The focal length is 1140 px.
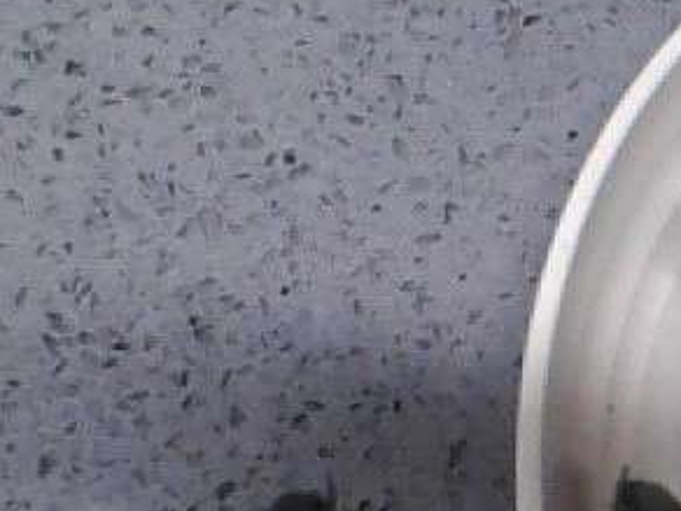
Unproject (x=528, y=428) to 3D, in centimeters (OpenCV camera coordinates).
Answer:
(2.2, 2.1, 13.4)

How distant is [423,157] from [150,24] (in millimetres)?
48

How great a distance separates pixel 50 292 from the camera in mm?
170

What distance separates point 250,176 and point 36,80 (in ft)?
0.118

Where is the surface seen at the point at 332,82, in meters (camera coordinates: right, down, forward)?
(-0.001, -0.027, 0.183)

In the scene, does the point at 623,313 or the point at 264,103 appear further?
the point at 264,103

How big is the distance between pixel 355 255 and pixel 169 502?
44 millimetres

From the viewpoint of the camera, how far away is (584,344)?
0.150 meters

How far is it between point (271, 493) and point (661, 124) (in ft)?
0.244

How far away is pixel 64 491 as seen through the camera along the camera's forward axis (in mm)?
159

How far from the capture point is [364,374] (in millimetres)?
165

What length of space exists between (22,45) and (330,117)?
0.159 ft

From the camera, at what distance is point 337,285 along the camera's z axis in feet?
0.559

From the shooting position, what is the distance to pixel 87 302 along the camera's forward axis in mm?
169

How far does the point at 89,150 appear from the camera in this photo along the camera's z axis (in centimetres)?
17.8

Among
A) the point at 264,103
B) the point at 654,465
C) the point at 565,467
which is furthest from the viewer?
the point at 264,103

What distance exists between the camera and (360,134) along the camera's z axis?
180mm

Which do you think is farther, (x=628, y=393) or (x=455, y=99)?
(x=455, y=99)

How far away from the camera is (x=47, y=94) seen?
0.182m

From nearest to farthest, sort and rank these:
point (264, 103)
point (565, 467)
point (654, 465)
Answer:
point (565, 467) < point (654, 465) < point (264, 103)

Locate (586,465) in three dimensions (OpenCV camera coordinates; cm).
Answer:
(3.2, 2.8, 14.7)
